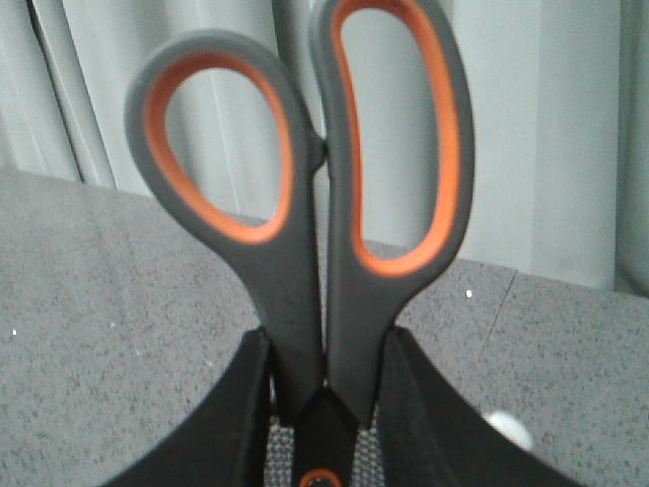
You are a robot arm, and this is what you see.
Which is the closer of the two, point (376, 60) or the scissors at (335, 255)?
scissors at (335, 255)

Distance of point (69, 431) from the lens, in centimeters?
28.0

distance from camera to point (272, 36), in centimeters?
44.4

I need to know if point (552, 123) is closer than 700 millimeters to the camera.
yes

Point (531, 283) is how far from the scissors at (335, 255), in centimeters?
33.3

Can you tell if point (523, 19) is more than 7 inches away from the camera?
yes

